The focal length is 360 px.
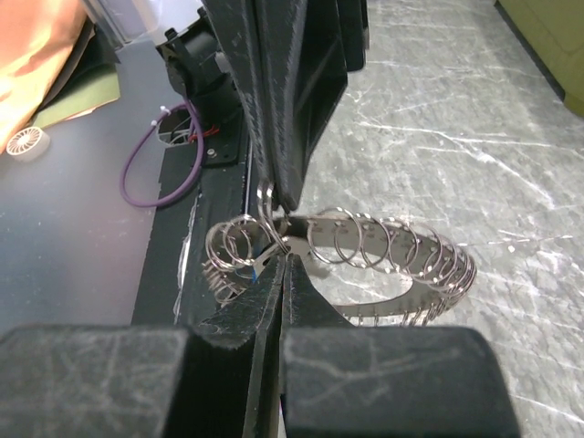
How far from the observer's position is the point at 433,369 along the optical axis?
0.031m

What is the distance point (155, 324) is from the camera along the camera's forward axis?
387mm

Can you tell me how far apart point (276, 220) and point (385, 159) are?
333 mm

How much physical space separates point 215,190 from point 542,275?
0.381m

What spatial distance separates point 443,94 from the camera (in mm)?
496

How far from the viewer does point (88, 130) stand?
1.943 ft

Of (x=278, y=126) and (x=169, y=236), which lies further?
(x=169, y=236)

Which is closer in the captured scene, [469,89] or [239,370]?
[239,370]

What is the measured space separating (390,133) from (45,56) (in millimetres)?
663

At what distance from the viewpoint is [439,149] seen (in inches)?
17.66

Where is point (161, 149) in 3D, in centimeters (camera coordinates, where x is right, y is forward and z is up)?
(-20.5, 53.3, 10.1)

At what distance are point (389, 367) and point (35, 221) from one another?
0.607 meters

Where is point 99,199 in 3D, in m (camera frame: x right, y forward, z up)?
(-0.280, 0.503, 0.025)

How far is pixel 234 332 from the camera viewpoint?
0.236 ft

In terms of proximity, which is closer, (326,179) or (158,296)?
(158,296)

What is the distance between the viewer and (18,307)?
1.415 feet

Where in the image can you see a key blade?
(265, 260)

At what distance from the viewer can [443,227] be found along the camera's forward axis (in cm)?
39.2
